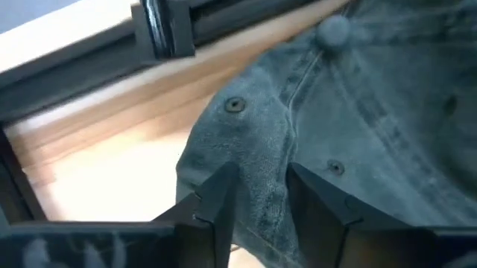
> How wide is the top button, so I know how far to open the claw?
17 millimetres
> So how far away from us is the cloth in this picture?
136 millimetres
